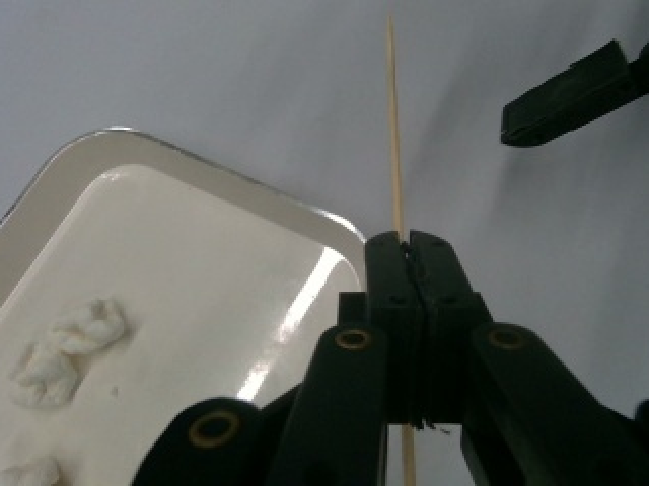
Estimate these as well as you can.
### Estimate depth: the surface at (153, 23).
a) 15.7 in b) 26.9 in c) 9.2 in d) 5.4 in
c

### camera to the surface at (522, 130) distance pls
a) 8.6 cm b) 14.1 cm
b

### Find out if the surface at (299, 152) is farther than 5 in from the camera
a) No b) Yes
b

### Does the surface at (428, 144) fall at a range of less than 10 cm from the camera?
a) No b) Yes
a

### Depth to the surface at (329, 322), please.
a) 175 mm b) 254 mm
a

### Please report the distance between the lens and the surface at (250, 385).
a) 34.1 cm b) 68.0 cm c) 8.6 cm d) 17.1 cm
d

